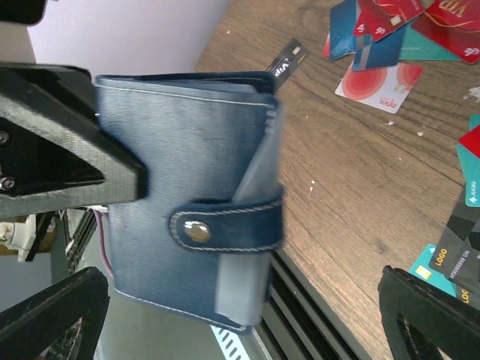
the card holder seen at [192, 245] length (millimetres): 107
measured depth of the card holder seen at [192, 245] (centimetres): 12.1
